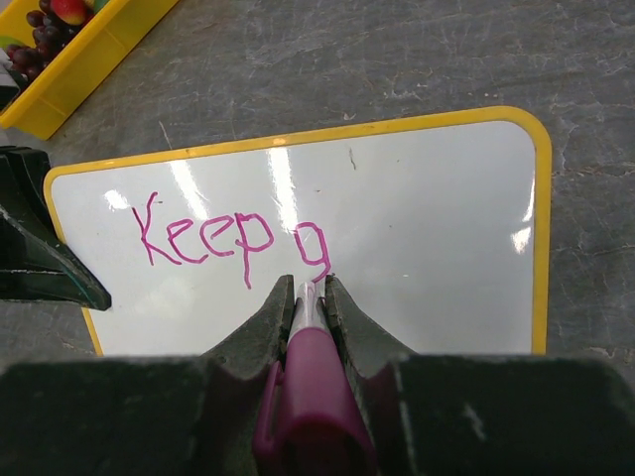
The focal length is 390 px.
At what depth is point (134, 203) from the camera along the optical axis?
238 mm

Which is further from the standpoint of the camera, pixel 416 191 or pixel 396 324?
pixel 396 324

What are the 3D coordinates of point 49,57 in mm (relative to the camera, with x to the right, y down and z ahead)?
(-368, -251, 529)

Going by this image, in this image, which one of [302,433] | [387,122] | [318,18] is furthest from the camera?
[318,18]

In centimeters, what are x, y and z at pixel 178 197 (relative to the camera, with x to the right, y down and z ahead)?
(-8.0, -2.4, 22.5)

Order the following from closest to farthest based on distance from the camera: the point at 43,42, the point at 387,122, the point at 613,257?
the point at 387,122
the point at 613,257
the point at 43,42

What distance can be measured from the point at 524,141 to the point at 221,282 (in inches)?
6.84

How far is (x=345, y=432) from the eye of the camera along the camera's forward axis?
2.46 inches

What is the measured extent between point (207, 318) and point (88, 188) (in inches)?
4.47

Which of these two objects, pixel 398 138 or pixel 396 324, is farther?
pixel 396 324

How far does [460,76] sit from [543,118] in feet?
0.269

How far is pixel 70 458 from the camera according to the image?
0.030m

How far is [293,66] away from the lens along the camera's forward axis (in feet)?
1.391

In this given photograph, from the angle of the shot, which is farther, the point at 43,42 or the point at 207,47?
the point at 43,42

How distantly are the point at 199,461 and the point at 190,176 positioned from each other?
200 mm

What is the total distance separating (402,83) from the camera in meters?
0.366

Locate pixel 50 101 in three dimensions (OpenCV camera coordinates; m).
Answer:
(-0.353, -0.182, 0.508)

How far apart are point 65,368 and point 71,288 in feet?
0.918

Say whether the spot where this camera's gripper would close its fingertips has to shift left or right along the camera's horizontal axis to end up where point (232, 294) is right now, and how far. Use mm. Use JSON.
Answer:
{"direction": "left", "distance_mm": 48}

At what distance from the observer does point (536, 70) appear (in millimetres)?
323

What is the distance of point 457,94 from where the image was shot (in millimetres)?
341

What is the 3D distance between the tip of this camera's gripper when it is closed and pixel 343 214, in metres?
0.056

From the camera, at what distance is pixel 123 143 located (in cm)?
48.1

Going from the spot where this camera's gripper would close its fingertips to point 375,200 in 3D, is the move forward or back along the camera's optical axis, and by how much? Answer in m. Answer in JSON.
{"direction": "forward", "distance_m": 0.036}

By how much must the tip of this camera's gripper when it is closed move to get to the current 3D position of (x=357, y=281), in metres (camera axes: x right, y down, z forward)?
(0.024, 0.004, 0.052)

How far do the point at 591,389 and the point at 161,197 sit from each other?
0.231 m

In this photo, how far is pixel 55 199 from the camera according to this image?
0.854 feet
